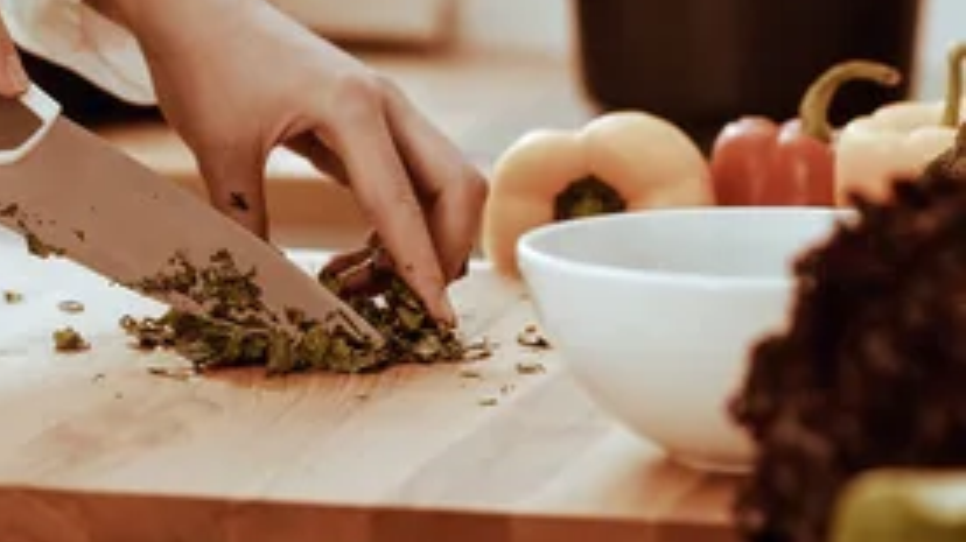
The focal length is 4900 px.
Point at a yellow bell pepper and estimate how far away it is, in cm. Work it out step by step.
Position in the image: (589, 180)
Opposite edges: (488, 208), (698, 148)
Size in pixels = √((698 - 488)² + (208 - 148)²) = 218 px
Real size ≈ 10.1 cm
Distance from the camera = focal length × real size / size in pixels = 4900 × 10.1 / 218 = 227.0 cm
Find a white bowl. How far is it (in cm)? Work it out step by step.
Position in the image: (670, 312)
Opposite edges: (558, 351), (841, 218)
Size in pixels = √((841 - 558)² + (351 - 218)²) = 313 px
Real size ≈ 11.2 cm
Distance from the camera = focal length × real size / size in pixels = 4900 × 11.2 / 313 = 175.3 cm
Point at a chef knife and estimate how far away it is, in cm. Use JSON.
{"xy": [89, 190], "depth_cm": 193.8}
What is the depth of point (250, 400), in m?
1.898
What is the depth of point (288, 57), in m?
2.044
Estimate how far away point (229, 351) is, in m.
1.935
